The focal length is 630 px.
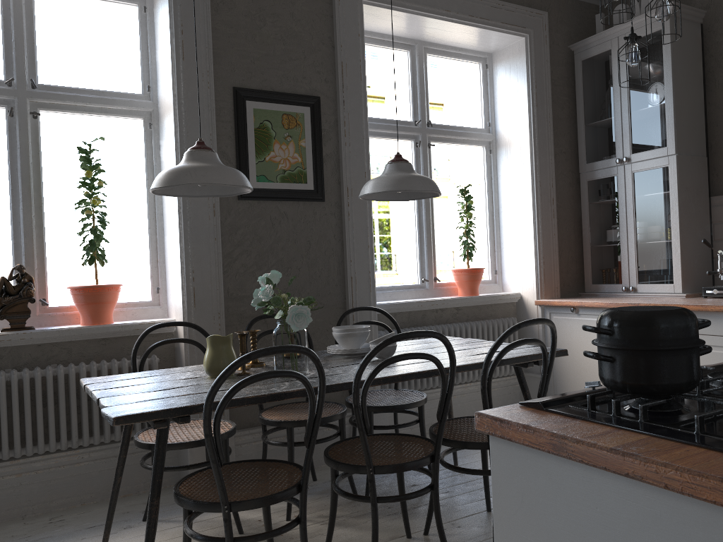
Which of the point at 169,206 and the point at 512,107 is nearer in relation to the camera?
the point at 169,206

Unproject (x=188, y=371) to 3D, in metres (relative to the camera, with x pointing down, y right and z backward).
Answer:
(0.43, -0.85, -2.66)

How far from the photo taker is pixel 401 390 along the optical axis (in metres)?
3.50

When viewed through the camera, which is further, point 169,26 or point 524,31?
point 524,31

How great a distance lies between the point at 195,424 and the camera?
2.93 m

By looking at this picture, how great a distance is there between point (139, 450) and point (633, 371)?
294cm

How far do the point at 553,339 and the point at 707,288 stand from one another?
6.34 feet

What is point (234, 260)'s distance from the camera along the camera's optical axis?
134 inches

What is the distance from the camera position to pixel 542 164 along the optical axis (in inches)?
180

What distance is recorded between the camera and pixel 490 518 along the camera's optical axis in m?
2.77

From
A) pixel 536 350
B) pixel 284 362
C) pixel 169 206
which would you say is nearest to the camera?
pixel 284 362

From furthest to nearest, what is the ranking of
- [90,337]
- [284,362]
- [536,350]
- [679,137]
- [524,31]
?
[524,31] → [679,137] → [90,337] → [536,350] → [284,362]

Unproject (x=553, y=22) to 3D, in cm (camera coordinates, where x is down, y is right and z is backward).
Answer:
(-187, 124, -470)

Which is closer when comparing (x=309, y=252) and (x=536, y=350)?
(x=536, y=350)

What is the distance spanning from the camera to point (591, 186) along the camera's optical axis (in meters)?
4.65

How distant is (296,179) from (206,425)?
2.04m

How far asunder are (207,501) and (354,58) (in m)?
2.75

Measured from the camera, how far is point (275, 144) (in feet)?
11.6

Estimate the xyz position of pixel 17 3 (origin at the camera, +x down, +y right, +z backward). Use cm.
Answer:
(-138, -191, -321)

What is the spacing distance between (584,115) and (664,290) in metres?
1.45

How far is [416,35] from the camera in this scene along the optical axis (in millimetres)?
4412

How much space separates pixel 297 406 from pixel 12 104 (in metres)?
2.14

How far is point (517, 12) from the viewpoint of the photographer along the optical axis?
14.7 ft
